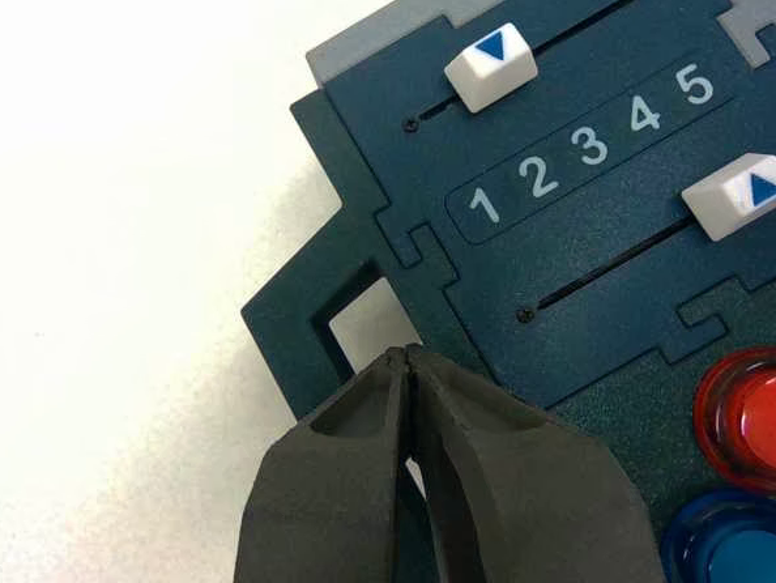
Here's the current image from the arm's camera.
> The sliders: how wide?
1.9 centimeters.
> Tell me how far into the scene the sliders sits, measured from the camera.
13.2 centimeters.
